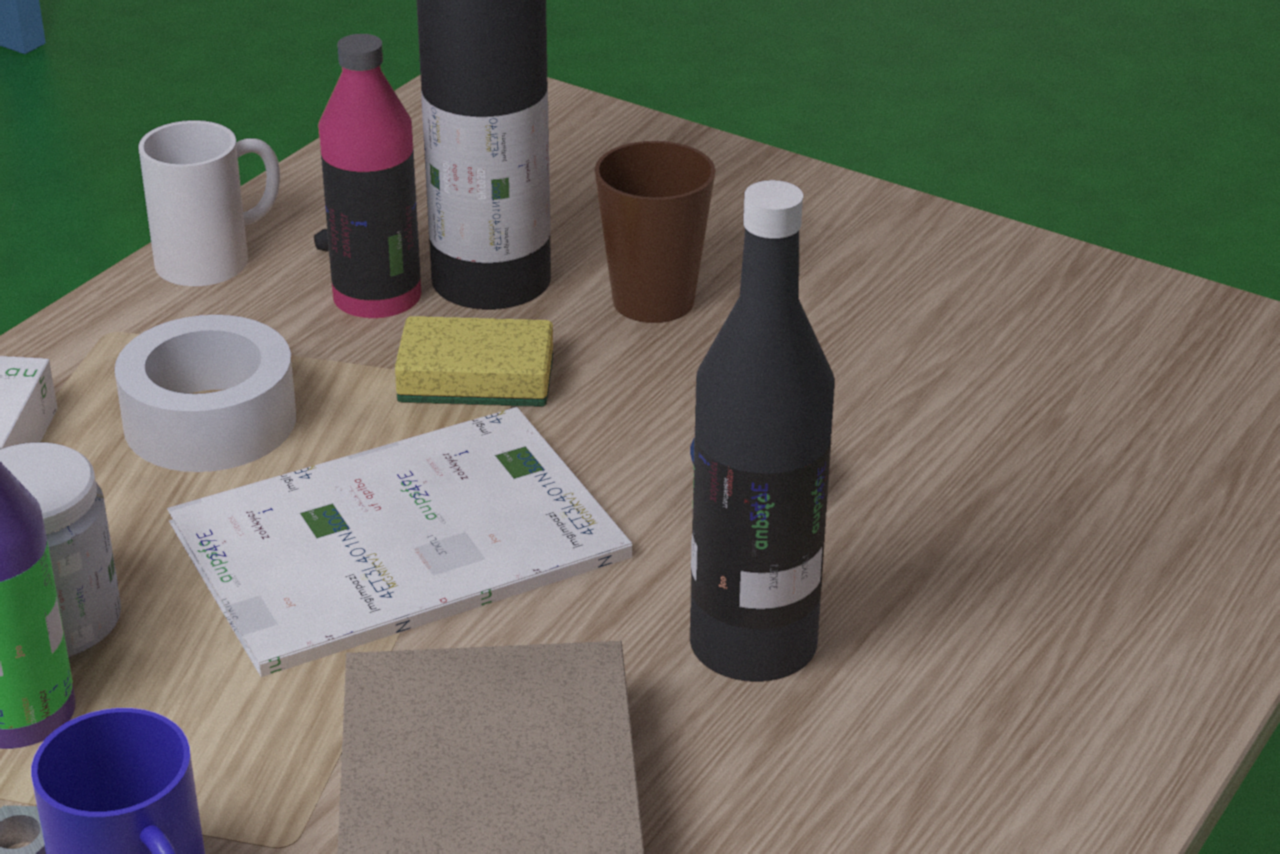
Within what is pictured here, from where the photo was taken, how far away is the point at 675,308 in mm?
1653

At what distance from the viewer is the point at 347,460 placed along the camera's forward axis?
149.9 cm

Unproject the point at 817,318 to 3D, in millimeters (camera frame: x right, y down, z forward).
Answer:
(127, -78, 1664)

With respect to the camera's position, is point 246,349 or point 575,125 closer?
point 246,349

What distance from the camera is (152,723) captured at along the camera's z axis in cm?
117.8

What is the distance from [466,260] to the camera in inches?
64.92

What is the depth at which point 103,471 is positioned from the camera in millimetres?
1506

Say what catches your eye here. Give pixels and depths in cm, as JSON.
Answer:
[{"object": "book", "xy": [394, 539], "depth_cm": 143.2}, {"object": "bottle", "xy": [761, 462], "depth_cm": 125.4}]

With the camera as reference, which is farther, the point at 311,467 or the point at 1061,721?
the point at 311,467

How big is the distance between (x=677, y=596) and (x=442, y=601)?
142mm

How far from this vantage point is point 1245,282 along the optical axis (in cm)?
285.9

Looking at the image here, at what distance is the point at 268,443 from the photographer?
1.519m

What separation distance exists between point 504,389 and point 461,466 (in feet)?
0.284

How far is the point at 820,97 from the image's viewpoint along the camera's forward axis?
3.255 metres

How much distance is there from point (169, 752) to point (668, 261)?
582 mm

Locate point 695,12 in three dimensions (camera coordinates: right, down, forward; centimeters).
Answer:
(8.3, -62.0, 347.7)

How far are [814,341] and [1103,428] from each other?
379mm
